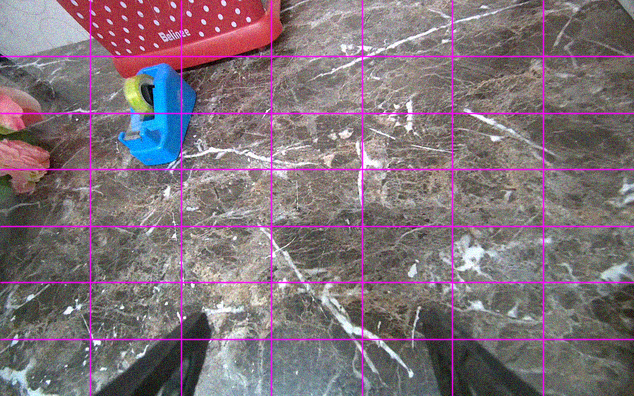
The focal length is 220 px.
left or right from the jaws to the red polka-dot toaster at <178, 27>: Left
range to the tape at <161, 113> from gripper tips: 30.0 cm
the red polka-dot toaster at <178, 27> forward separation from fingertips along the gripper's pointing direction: 29.3 cm
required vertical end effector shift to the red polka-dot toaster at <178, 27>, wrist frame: Up by 14.5 cm
